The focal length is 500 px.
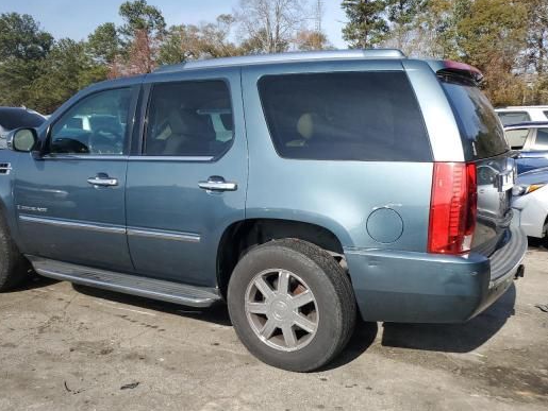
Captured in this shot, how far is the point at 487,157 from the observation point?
2.95 meters

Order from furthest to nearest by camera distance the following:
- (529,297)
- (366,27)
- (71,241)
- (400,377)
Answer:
(366,27) > (529,297) > (71,241) > (400,377)

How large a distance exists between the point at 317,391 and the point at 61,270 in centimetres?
232

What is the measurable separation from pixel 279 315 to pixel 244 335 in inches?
11.7

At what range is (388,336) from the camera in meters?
3.66

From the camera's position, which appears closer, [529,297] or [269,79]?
[269,79]

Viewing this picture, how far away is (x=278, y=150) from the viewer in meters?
3.01

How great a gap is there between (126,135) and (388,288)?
2.14m

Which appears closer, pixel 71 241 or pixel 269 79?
pixel 269 79

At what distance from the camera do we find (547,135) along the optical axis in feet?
27.4

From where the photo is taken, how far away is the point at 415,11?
45.3 meters

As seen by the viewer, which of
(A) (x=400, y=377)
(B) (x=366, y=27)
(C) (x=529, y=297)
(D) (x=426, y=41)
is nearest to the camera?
(A) (x=400, y=377)

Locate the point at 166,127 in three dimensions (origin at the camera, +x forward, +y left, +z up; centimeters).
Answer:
(350, 76, 55)

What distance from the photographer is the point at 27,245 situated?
4132 millimetres

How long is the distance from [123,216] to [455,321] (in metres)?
2.25

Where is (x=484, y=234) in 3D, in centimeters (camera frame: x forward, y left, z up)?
(292, -120, -16)

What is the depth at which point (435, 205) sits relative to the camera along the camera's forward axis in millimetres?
2606

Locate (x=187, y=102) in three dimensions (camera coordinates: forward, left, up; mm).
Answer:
(3462, 602, 719)

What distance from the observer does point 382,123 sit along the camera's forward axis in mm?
2781

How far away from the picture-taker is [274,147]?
302 cm

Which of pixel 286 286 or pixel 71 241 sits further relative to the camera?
pixel 71 241

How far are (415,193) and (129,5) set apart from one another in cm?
6099

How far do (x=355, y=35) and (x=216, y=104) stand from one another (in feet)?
149
